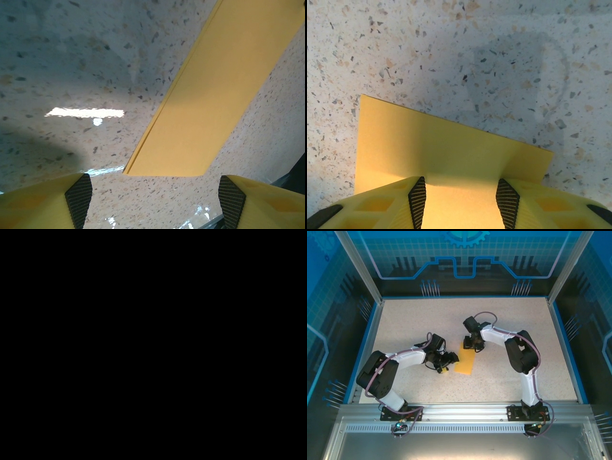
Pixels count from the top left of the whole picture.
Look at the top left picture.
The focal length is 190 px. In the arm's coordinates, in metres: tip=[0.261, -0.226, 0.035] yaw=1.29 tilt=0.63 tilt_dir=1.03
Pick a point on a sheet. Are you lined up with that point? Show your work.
Sheet: at (219, 95)
Going straight down, the gripper lands at: (129, 151)
Offset right in the picture: about 0.074 m
Offset up in the picture: about 0.015 m
Picture right, in the arm's axes = (cos(yaw), sin(yaw)) = (cos(1.29), sin(1.29)) = (0.277, 0.961)
Picture up, in the arm's axes = (-sin(yaw), cos(yaw)) = (-0.961, 0.277)
Move = offset right * picture right + offset up * picture up = 0.074 * (0.277, 0.961) + 0.015 * (-0.961, 0.277) = (0.006, 0.075) m
Target = tip + move = (0.261, -0.226) + (0.006, 0.075) = (0.267, -0.151) m
Length of the move = sqrt(0.006^2 + 0.075^2) = 0.075 m
Lined up (within 0.02 m)? 0.075 >= 0.02, so no
